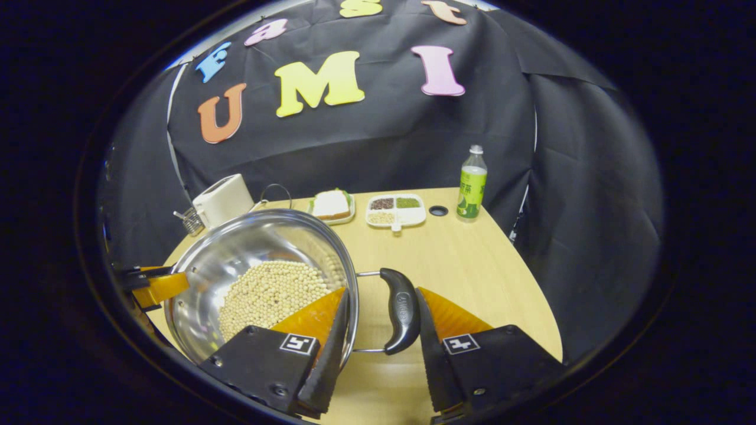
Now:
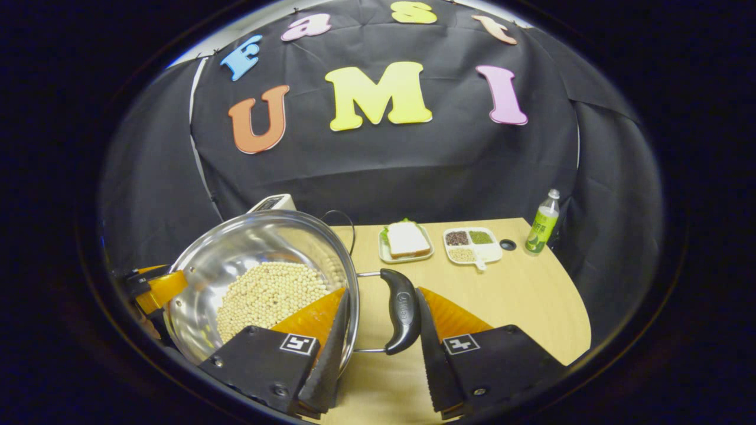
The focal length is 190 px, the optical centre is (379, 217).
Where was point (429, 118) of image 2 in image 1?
[361, 97]
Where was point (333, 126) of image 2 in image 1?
[279, 113]
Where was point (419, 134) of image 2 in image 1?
[352, 112]
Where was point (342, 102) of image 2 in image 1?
[287, 92]
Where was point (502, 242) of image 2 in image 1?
[433, 208]
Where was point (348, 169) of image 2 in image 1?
[291, 149]
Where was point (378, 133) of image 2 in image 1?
[317, 115]
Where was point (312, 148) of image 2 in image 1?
[262, 133]
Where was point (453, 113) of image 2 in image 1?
[385, 90]
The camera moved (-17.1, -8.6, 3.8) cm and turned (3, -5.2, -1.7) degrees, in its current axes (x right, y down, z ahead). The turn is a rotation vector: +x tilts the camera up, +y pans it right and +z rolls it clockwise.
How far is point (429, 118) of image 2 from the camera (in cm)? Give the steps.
Match in image 1: (361, 97)
Lens distortion: too large to triangulate
Depth by eye ≈ 57.0 cm
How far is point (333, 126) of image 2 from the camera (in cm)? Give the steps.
Match in image 1: (279, 113)
Lens distortion: too large to triangulate
Depth by eye ≈ 60.6 cm
